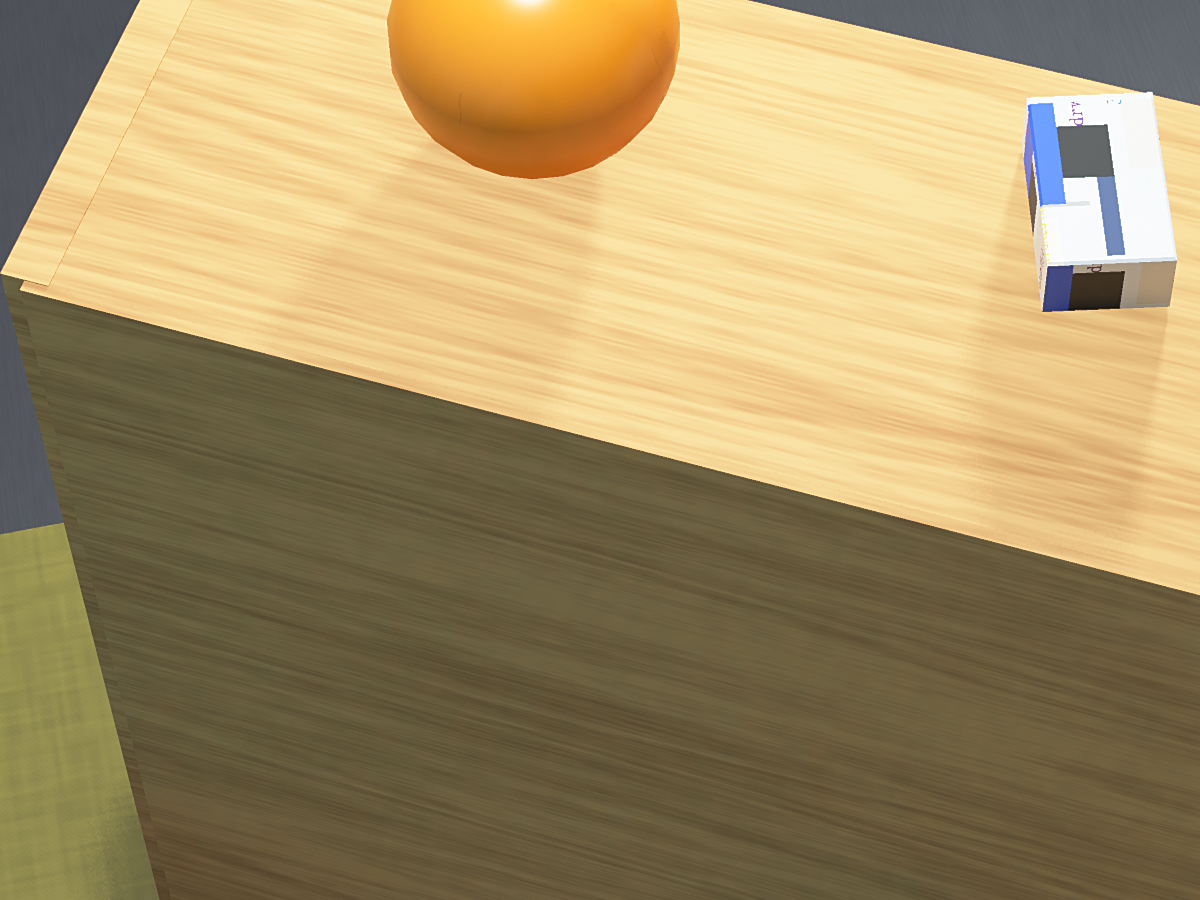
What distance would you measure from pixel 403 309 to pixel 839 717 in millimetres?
185

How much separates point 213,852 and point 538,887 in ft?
0.434

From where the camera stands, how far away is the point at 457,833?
1.325m

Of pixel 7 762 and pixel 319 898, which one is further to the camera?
pixel 7 762

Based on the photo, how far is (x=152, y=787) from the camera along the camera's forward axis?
137.2 centimetres

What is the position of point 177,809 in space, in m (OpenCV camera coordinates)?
(-0.149, 0.127, 1.380)

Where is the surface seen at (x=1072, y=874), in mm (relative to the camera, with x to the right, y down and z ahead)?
(146, 131, 1212)

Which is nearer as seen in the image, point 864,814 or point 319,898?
point 864,814

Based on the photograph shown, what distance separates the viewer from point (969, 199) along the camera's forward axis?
3.743ft

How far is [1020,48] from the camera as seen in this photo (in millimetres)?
2690

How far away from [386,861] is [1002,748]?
0.282m

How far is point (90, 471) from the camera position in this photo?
1204 millimetres

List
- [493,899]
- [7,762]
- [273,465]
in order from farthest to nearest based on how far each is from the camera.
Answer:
[7,762] → [493,899] → [273,465]

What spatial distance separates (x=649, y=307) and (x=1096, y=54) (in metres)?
1.614

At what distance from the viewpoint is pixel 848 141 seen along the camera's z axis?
1154mm

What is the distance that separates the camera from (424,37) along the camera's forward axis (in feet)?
3.612

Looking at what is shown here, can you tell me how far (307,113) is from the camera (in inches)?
45.87
